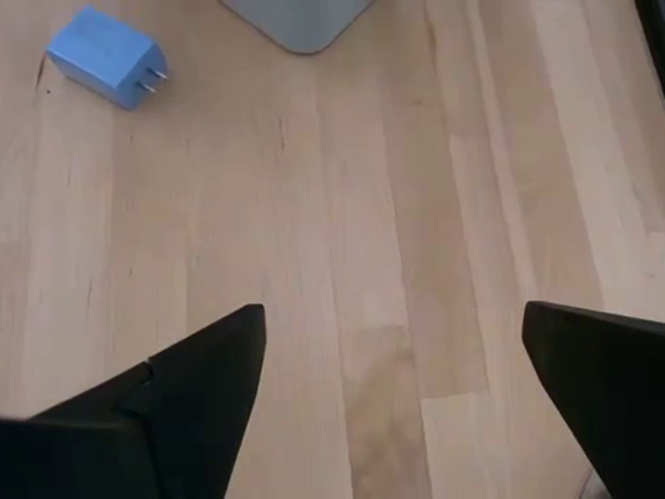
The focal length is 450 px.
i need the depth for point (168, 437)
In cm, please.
In camera coordinates, point (168, 437) has a depth of 6.6 centimetres.

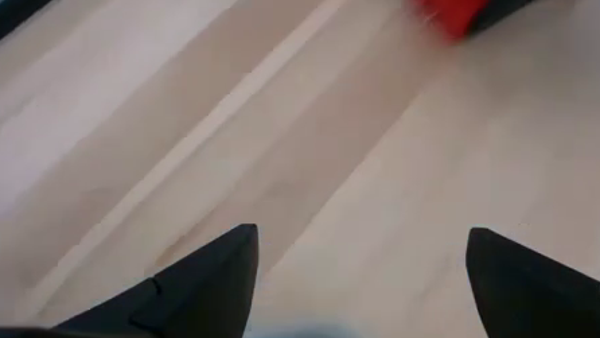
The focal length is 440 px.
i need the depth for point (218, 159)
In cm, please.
In camera coordinates, point (218, 159) has a depth of 26.4 centimetres.

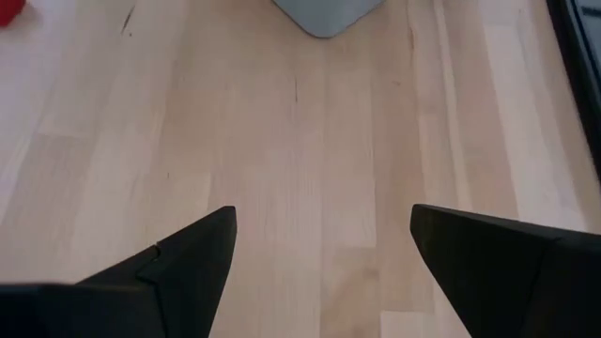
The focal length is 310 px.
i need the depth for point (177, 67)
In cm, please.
In camera coordinates, point (177, 67) has a depth of 27.9 centimetres.

